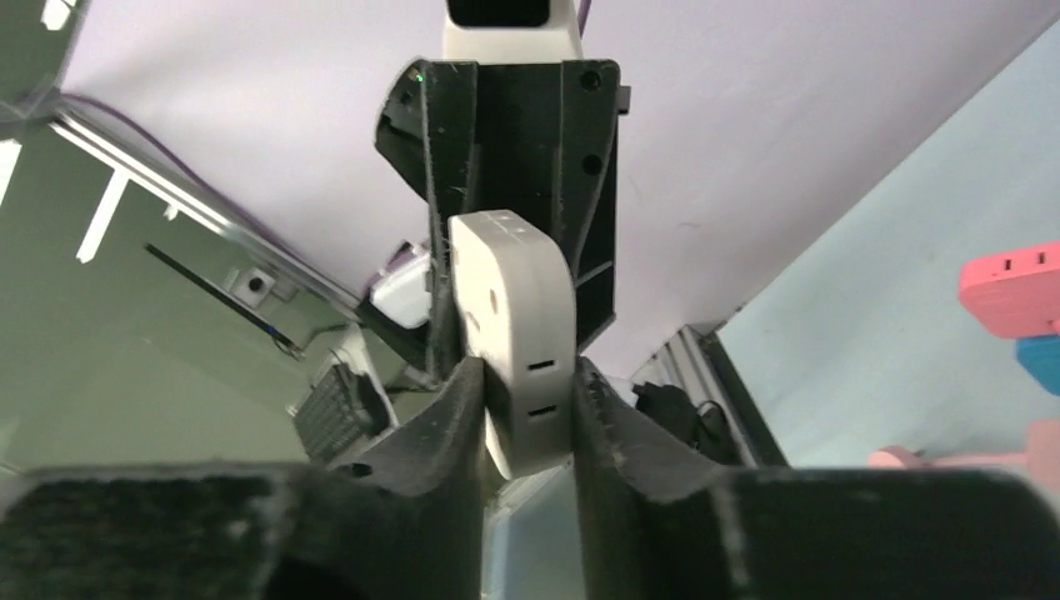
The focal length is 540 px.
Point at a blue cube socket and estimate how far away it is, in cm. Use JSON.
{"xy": [1035, 349], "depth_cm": 28.2}
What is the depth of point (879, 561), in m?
0.030
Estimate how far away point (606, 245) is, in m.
0.221
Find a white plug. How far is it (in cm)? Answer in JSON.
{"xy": [513, 286], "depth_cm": 11.6}
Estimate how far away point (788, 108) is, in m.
0.724
